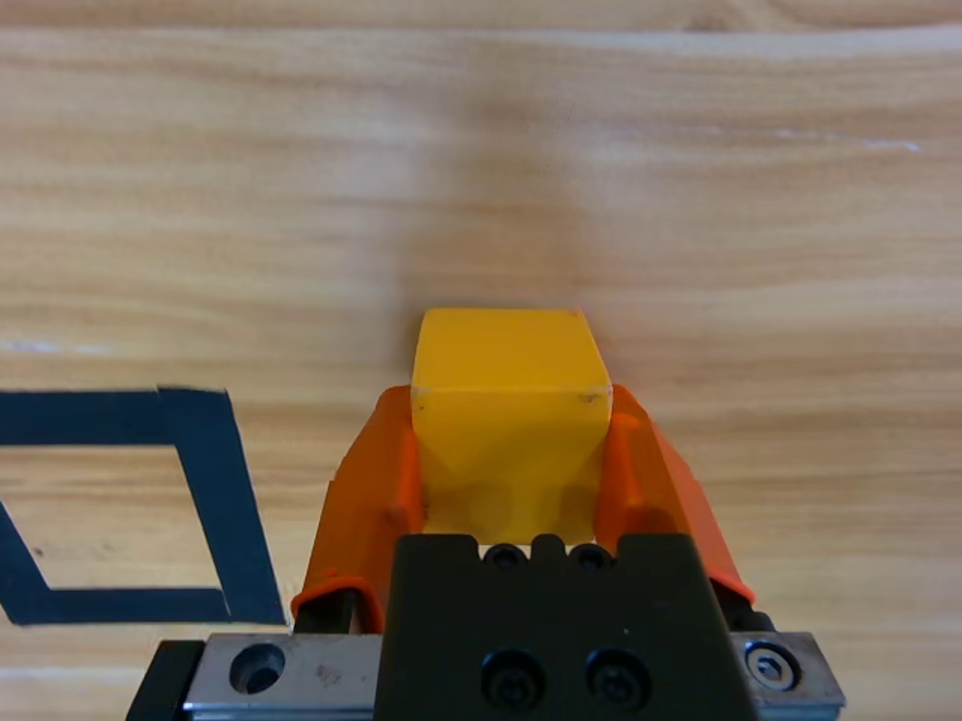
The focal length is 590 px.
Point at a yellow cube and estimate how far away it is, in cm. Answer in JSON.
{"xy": [508, 383], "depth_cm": 11.9}
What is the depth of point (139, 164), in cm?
13.2
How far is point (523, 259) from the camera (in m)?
0.143
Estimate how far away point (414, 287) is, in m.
0.147
